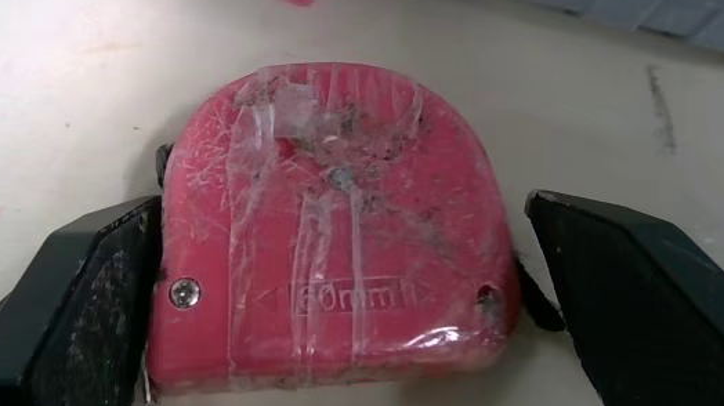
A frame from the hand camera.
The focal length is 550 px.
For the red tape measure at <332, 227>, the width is 5.5 cm.
